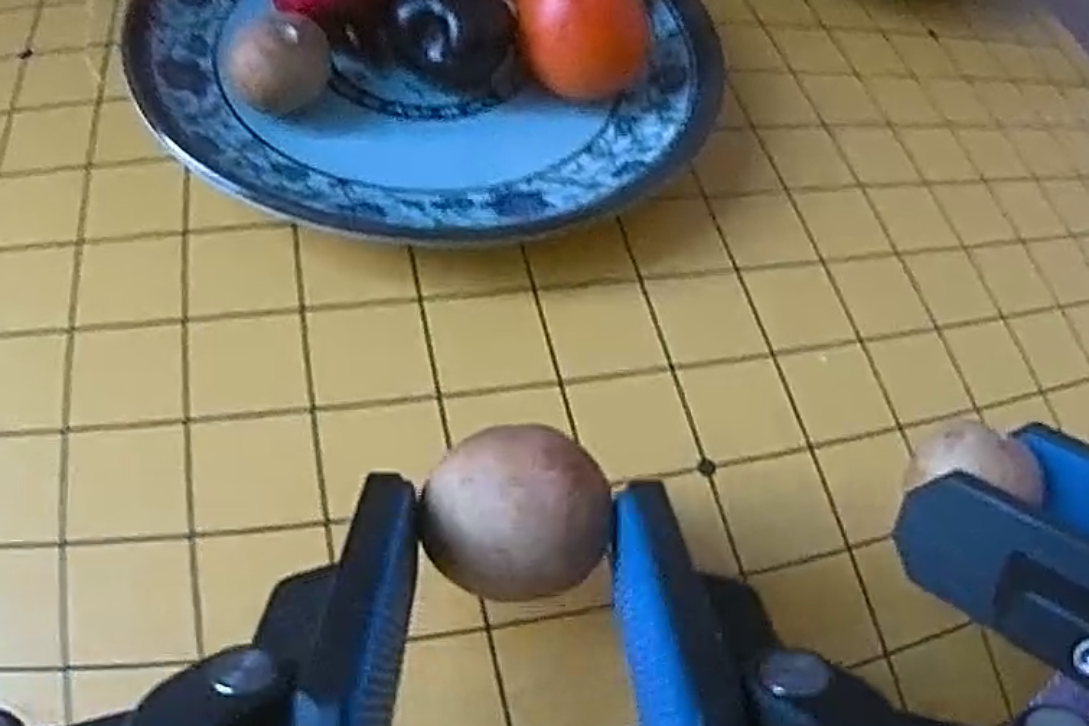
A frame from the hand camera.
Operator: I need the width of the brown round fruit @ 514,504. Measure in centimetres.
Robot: It's about 2.5 cm across.
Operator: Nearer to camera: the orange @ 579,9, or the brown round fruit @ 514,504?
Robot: It looks like the brown round fruit is nearer.
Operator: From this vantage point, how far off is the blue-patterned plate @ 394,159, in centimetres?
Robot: 19.2 cm, roughly.
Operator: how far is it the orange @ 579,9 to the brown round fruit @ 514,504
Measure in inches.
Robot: Somewhere around 4.8 in.
